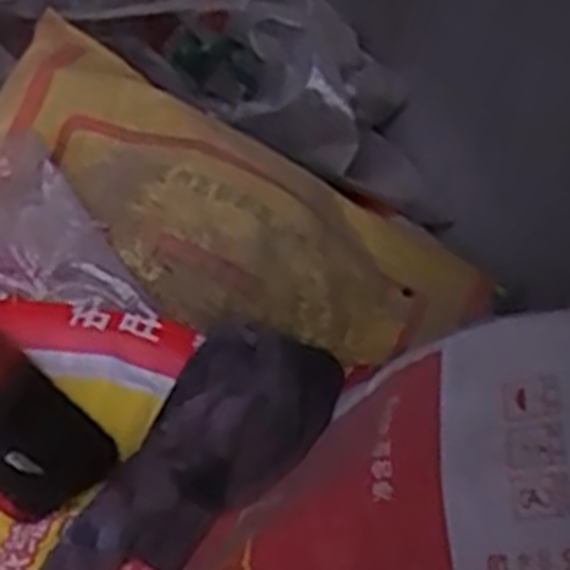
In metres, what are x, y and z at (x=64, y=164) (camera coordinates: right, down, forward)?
(-0.207, -0.112, 1.000)

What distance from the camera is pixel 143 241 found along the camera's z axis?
98.4 centimetres

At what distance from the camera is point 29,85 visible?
3.289ft

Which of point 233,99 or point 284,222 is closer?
point 284,222

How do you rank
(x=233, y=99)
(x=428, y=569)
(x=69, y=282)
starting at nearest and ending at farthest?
(x=428, y=569) → (x=69, y=282) → (x=233, y=99)

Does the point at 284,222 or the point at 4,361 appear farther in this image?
the point at 284,222

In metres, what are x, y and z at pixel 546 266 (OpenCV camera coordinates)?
(0.286, -0.020, 1.176)

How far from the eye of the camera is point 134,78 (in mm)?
1004

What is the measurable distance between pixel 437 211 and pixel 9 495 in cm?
59.2

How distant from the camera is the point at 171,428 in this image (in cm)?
89.4

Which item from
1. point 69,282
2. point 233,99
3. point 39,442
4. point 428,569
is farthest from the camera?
point 233,99

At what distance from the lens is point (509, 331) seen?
0.809m

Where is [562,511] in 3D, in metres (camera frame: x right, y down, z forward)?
(0.197, 0.160, 0.749)

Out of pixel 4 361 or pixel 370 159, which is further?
pixel 370 159

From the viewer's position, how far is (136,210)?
3.253 feet

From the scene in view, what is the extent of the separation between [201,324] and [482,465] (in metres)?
0.298

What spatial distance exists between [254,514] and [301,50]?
47.5 cm

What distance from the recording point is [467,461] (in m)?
0.782

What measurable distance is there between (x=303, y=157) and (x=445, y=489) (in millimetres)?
456

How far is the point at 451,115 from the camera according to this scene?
44.20 inches

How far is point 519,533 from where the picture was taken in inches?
29.79

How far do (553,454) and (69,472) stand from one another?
0.380 metres

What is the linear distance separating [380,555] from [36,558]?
28.7cm
